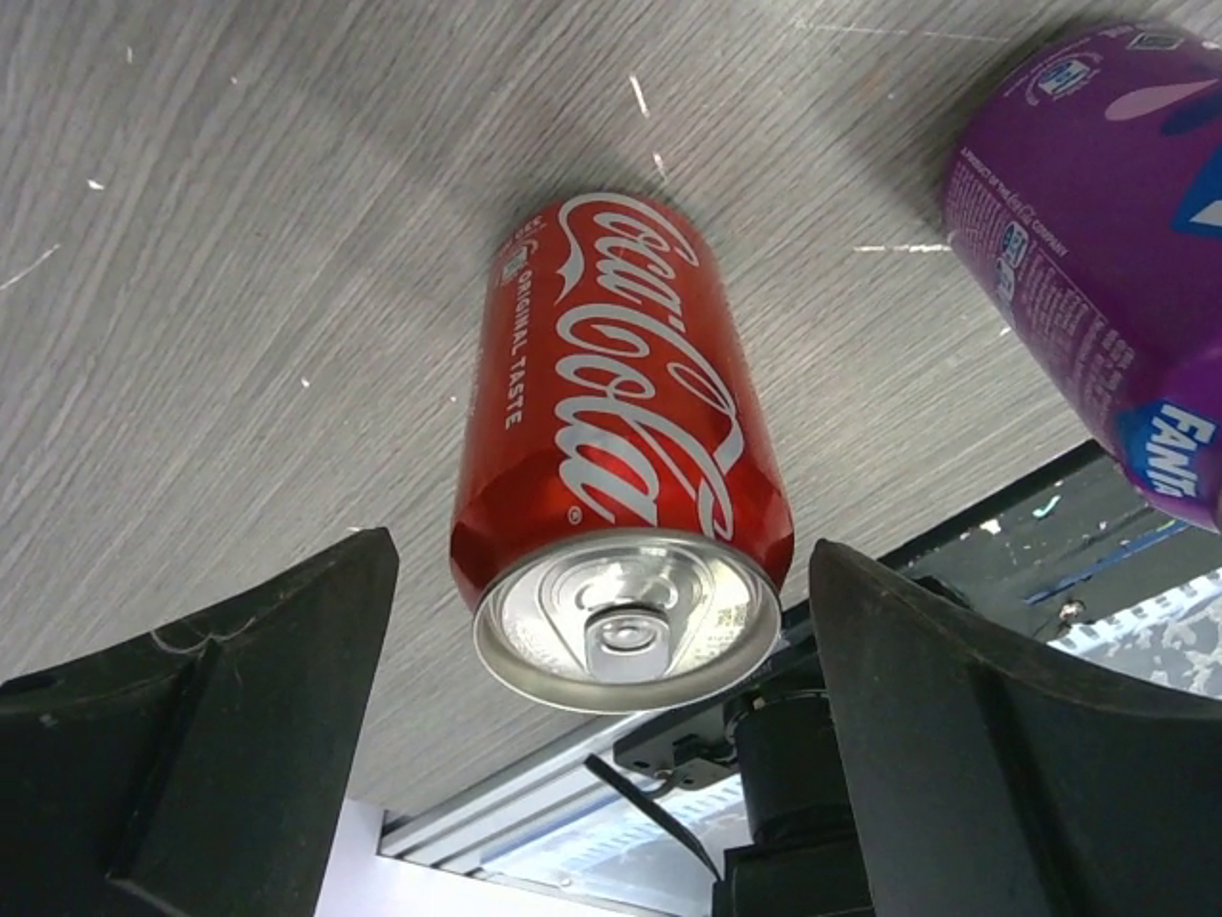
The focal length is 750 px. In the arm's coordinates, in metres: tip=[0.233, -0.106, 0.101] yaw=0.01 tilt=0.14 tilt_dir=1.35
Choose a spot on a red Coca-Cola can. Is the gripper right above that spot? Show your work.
Red Coca-Cola can: pixel (621, 539)
Where the gripper would land: (599, 548)
Offset right in the image ≈ 0.002 m
Offset up in the image ≈ 0.028 m
Image right, in the arm's axes = (cos(yaw), sin(yaw)) = (cos(0.01), sin(0.01)) = (1.000, 0.010)
Image up, in the arm's axes = (-sin(yaw), cos(yaw)) = (-0.010, 1.000)
Move = offset right · image right + offset up · image up = 0.002 · (1.000, 0.010) + 0.028 · (-0.010, 1.000) = (0.002, 0.028) m
New position = tip + move = (0.233, -0.106) + (0.002, 0.028) = (0.235, -0.078) m
Length of the move = √(0.002² + 0.028²) = 0.028 m
Lined up (within 0.02 m)? 0.028 ≥ 0.02, so no
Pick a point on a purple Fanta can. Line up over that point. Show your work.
Purple Fanta can: pixel (1083, 182)
Where the gripper would land: (599, 548)
Offset right in the image ≈ 0.093 m
Offset up in the image ≈ 0.060 m
Image right, in the arm's axes = (cos(yaw), sin(yaw)) = (cos(0.01), sin(0.01)) = (1.000, 0.010)
Image up, in the arm's axes = (-sin(yaw), cos(yaw)) = (-0.010, 1.000)
Move = offset right · image right + offset up · image up = 0.093 · (1.000, 0.010) + 0.060 · (-0.010, 1.000) = (0.092, 0.061) m
New position = tip + move = (0.233, -0.106) + (0.092, 0.061) = (0.325, -0.045) m
Length of the move = √(0.092² + 0.061²) = 0.110 m
Lined up before the move (within 0.02 m)? 0.110 ≥ 0.02, so no
